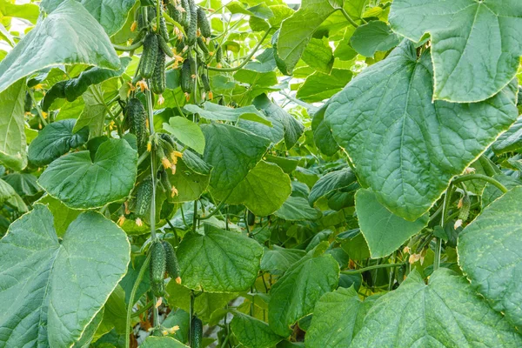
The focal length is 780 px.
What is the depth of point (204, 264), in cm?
149.2
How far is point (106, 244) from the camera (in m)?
1.24
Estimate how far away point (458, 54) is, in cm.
113.5
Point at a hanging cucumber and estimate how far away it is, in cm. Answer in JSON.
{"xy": [137, 120], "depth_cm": 137.7}
